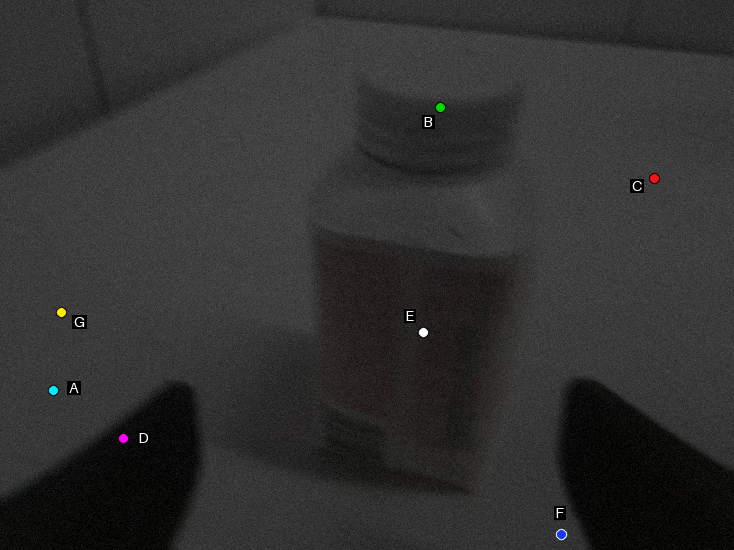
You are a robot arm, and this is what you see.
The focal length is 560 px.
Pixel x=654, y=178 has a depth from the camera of 38.4 centimetres.
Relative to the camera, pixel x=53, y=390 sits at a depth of 23.5 centimetres.
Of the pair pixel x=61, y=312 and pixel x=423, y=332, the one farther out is pixel x=61, y=312.
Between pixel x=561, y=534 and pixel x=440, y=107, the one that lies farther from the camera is pixel x=561, y=534.
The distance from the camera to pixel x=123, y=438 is 9.4 centimetres.
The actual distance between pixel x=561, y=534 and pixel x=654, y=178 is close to 28.1 centimetres.
